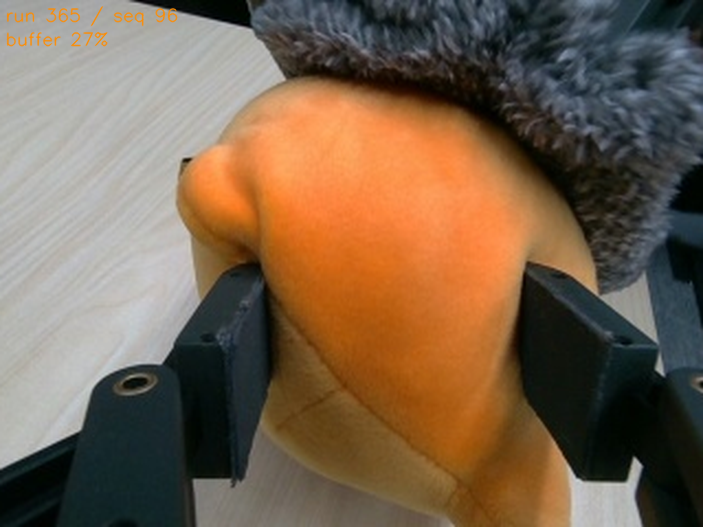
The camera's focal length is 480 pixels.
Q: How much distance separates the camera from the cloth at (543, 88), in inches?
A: 3.9 inches.
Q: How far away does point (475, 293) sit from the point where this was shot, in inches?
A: 3.2 inches.
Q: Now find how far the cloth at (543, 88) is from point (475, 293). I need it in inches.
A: 1.9 inches.
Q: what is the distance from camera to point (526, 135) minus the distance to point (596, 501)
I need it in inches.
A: -2.8 inches.
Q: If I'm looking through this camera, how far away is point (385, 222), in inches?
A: 3.1 inches.
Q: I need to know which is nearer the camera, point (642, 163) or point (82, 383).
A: Point (642, 163).
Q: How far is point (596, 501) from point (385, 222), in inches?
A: 6.1 inches.
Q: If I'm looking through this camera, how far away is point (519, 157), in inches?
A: 4.0 inches.
